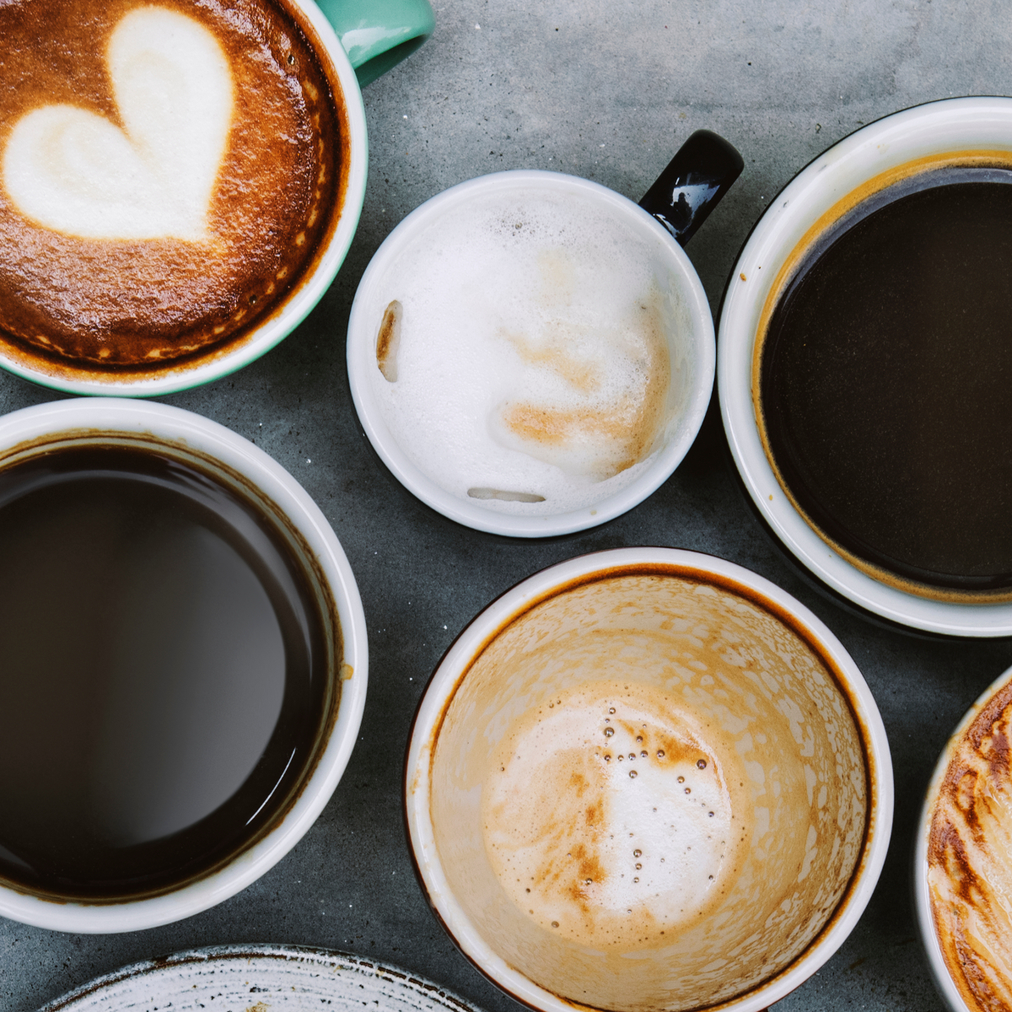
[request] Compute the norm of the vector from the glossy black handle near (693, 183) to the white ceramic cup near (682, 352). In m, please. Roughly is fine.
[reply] 0.03m
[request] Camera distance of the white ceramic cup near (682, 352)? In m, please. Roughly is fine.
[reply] 0.23m
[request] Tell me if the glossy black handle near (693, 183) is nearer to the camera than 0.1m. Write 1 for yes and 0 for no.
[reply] 0
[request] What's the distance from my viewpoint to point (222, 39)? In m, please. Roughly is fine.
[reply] 0.22m
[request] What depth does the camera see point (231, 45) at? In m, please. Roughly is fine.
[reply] 0.22m
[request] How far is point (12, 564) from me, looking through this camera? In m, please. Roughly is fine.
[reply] 0.22m
